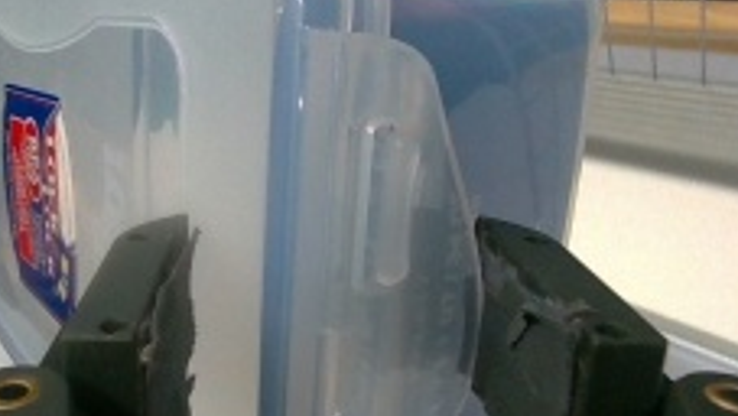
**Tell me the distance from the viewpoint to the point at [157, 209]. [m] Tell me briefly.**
The point at [157, 209] sits about 0.127 meters away.

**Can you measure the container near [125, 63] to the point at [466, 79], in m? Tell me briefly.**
0.065 meters

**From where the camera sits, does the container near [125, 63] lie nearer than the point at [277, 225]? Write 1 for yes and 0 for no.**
0

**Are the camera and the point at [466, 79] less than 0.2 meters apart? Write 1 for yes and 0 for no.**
1

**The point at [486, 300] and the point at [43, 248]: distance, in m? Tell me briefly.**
approx 0.138 meters

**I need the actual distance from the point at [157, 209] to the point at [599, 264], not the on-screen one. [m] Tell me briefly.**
About 0.241 meters, straight-line.

